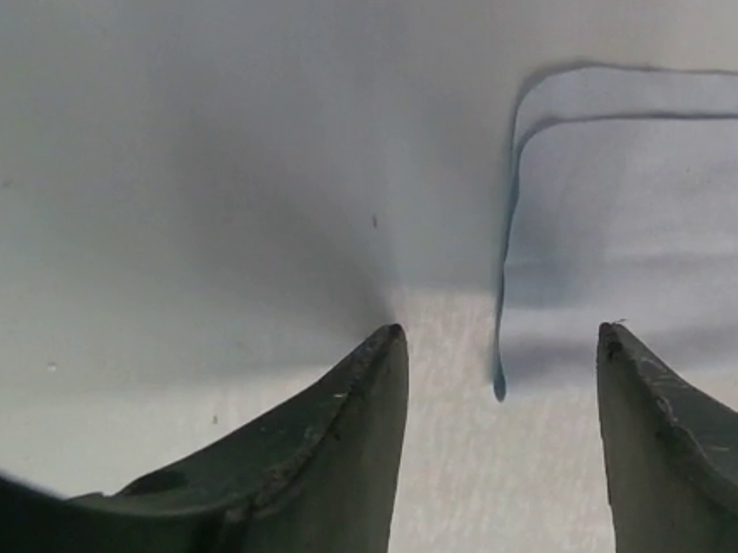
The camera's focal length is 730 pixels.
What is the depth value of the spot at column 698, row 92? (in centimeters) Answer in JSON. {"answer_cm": 14.1}
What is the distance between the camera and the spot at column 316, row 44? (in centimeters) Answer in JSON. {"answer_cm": 12.7}
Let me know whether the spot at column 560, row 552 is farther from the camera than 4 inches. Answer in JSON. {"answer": true}
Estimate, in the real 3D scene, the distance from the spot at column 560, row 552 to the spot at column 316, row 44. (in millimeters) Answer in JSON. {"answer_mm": 144}
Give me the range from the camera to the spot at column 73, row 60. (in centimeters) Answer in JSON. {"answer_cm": 12.3}
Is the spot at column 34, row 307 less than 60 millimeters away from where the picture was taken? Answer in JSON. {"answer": false}
